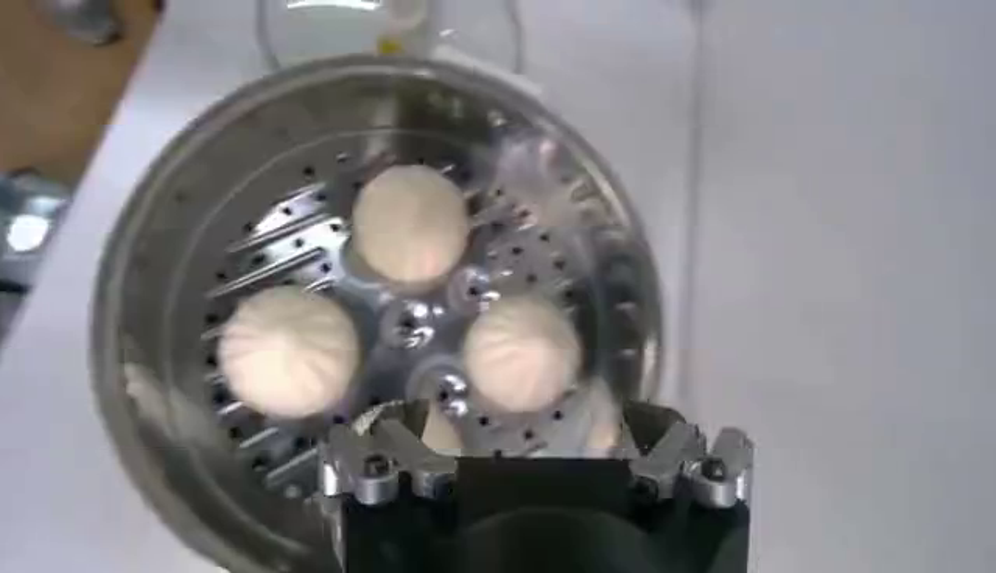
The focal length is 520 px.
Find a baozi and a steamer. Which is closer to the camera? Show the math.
Baozi: at (408, 223), depth ≈ 32.5 cm
Steamer: at (157, 251), depth ≈ 27.9 cm
Depths: 27.9 < 32.5
Answer: steamer
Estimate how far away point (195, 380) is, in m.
0.297
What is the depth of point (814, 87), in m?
0.726
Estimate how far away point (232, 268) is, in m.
0.323
